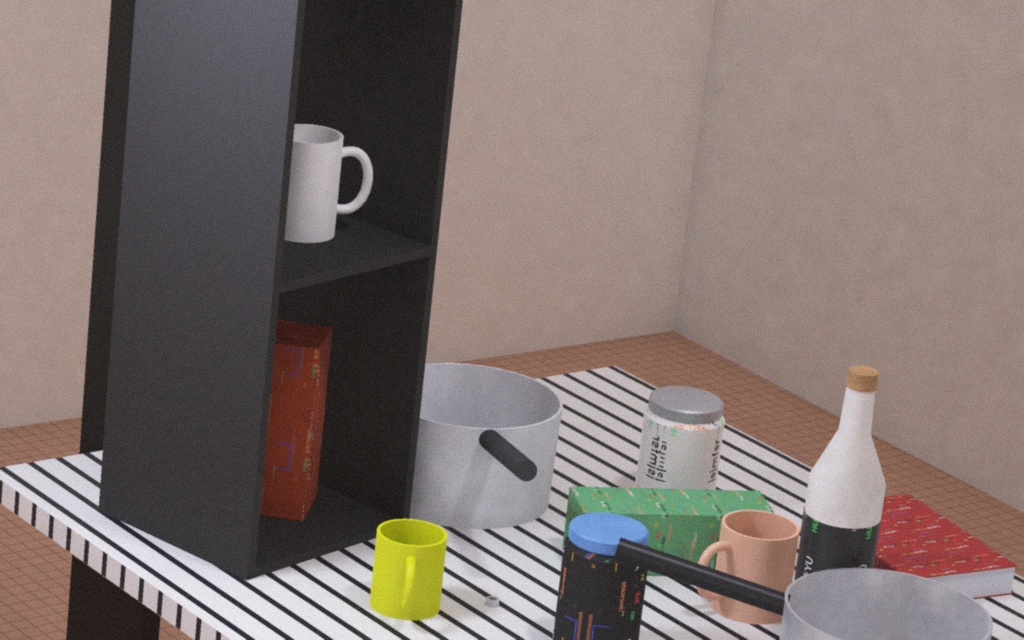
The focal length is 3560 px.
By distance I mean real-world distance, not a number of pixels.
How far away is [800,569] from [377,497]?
0.497 meters

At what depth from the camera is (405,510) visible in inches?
147.61

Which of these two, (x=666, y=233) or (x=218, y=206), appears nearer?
(x=218, y=206)

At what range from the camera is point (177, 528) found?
364.1cm

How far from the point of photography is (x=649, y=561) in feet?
11.163

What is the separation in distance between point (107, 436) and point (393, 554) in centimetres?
36.4

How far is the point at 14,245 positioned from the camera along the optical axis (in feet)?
20.791

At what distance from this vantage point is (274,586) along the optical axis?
11.739 feet

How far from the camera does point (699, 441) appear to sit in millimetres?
3828

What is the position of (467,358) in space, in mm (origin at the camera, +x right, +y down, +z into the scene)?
(-88, 75, 7058)

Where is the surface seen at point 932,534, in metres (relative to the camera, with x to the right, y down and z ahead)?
(0.450, 0.230, 3.812)

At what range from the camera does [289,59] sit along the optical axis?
3.413m

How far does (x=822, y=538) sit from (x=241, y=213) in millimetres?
654

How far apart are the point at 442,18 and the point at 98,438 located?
5.580ft

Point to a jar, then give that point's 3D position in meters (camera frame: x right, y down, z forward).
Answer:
(681, 439), at (0.182, 0.129, 3.824)

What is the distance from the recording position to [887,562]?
3.724 metres

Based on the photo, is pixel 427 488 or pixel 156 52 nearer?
pixel 156 52

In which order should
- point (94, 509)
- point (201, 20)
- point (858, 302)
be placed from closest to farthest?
point (201, 20)
point (94, 509)
point (858, 302)
